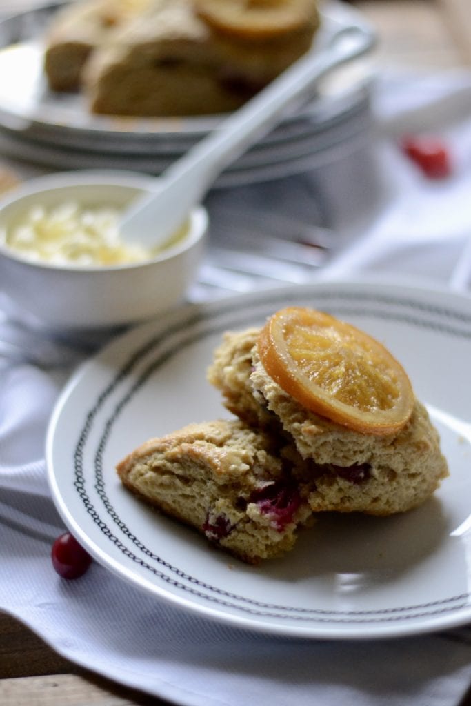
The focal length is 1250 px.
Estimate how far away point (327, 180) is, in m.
0.76
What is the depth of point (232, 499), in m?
0.44
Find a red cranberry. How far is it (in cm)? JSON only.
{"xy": [277, 502], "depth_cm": 44.4}
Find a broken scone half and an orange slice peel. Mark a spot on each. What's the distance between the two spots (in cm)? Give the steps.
Broken scone half: at (223, 486), depth ≈ 44.7 cm
Orange slice peel: at (335, 371), depth ≈ 44.6 cm
Gap in the image plane ≈ 5.7 cm
Depth gap = 44.7 − 44.6 = 0.1 cm
Total distance = √(gap in the image plane² + depth gap²) = √(5.7² + 0.1²) = 5.7 cm
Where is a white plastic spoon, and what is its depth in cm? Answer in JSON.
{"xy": [236, 138], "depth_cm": 64.9}
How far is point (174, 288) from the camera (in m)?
0.59
